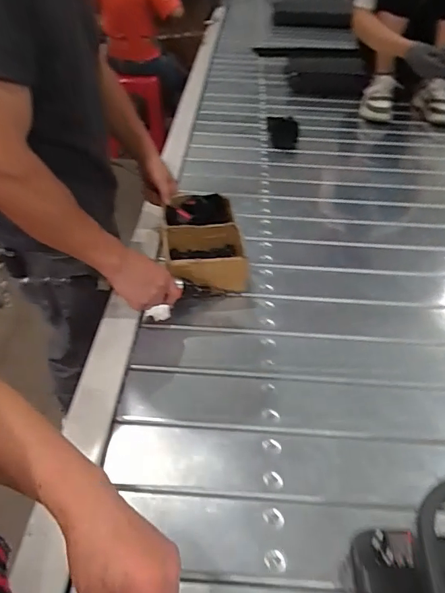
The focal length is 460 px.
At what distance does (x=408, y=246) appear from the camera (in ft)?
3.689

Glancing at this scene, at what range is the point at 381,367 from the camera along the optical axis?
0.792m

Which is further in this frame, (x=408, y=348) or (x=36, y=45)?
(x=408, y=348)

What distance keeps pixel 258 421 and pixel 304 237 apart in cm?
55.4

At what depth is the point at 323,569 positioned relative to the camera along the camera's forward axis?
0.541 metres

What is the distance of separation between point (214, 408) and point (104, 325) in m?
0.276

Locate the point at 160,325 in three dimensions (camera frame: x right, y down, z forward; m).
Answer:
(-0.114, 0.054, 0.856)

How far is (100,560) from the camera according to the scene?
0.962ft

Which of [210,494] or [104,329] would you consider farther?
[104,329]

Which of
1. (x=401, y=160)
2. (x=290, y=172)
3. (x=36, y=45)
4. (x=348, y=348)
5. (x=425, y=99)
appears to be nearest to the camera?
(x=36, y=45)

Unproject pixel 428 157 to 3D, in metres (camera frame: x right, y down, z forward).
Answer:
(0.706, -0.477, 1.589)

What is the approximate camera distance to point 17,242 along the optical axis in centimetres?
91.5

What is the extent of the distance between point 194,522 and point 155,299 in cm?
35.1

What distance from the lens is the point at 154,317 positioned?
0.876m

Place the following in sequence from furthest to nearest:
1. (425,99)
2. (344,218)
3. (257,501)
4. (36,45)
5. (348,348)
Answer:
(425,99)
(344,218)
(348,348)
(36,45)
(257,501)

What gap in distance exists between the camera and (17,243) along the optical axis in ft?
3.011

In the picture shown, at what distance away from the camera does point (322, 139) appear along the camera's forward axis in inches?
65.46

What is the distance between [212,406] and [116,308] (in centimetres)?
28.0

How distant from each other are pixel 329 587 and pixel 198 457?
22.2 centimetres

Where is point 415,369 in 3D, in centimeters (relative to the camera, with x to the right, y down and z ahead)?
(33.1, 12.5, 79.4)

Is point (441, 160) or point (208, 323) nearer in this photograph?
point (208, 323)

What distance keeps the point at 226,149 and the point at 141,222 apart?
0.527 metres

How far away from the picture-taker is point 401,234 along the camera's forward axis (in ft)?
3.793
